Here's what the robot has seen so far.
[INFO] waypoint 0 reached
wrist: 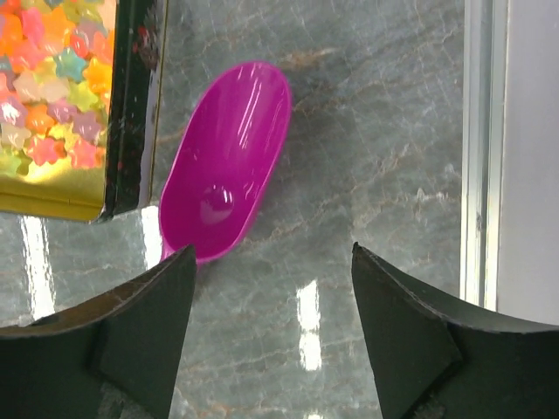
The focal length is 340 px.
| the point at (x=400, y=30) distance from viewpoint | 22.3 centimeters. |
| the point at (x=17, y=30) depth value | 22.4 centimeters. |
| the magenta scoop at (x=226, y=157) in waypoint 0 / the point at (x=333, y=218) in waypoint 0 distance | 8.5 centimeters. |
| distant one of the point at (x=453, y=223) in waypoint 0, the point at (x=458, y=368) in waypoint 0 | The point at (x=453, y=223) in waypoint 0. |
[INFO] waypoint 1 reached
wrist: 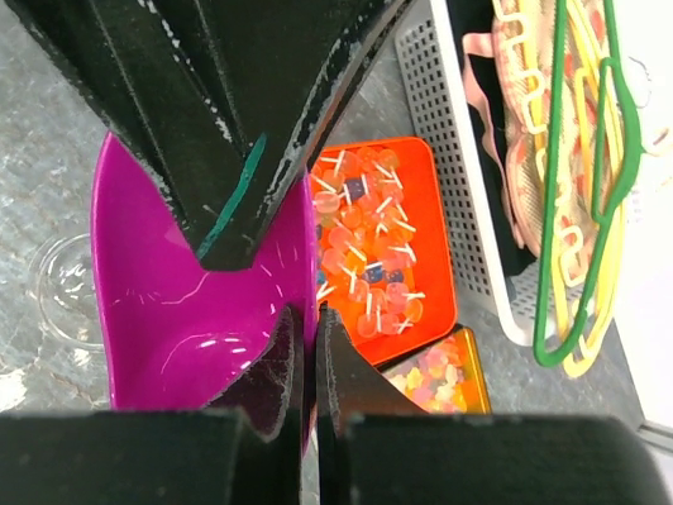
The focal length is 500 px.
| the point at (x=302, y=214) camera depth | 12.4 centimeters. |
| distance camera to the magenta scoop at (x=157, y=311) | 14.9 centimeters. |
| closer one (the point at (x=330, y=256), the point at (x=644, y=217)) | The point at (x=330, y=256). |
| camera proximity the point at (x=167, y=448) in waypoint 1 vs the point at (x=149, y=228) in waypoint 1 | The point at (x=167, y=448) in waypoint 1. |
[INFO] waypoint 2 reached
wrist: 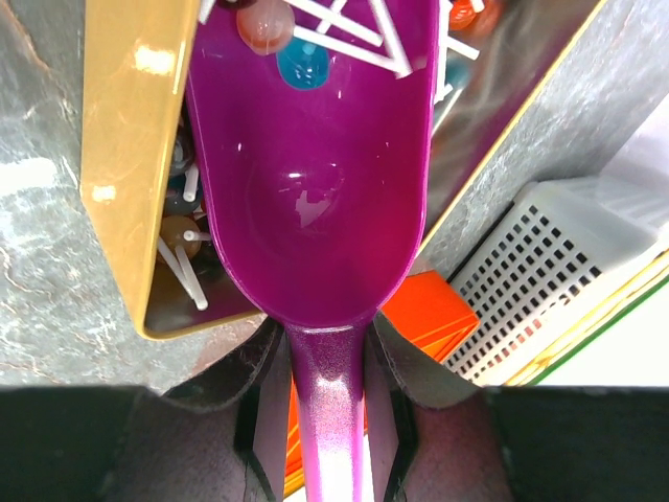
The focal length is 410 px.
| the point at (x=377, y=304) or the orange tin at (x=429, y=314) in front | The point at (x=377, y=304). |
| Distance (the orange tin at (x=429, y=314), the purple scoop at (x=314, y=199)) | 21.6 centimeters. |
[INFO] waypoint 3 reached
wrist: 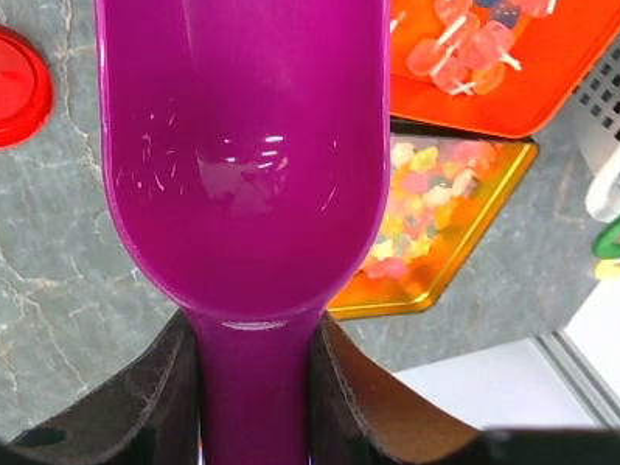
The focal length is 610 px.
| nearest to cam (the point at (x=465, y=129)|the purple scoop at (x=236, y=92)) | The purple scoop at (x=236, y=92). |
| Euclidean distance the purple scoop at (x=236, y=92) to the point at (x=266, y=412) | 6.4 centimeters. |
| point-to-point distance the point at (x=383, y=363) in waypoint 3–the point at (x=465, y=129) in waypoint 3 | 36.1 centimeters. |
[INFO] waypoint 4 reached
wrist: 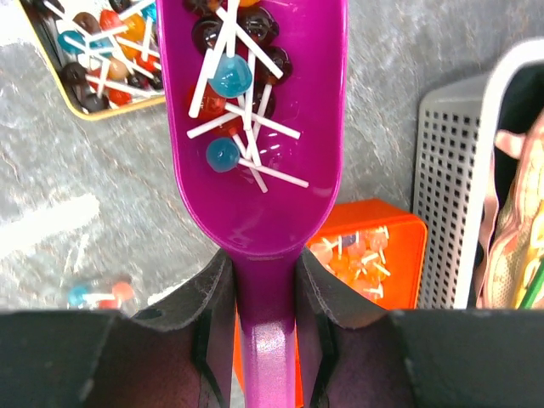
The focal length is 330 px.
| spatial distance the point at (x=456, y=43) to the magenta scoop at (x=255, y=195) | 32.3 centimeters. |
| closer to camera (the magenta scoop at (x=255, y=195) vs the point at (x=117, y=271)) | The magenta scoop at (x=255, y=195). |
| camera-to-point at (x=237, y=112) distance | 12.1 centimeters. |
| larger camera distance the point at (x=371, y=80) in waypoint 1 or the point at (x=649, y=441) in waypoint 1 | The point at (x=649, y=441) in waypoint 1. |
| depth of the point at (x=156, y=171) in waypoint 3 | 12.0 centimeters. |
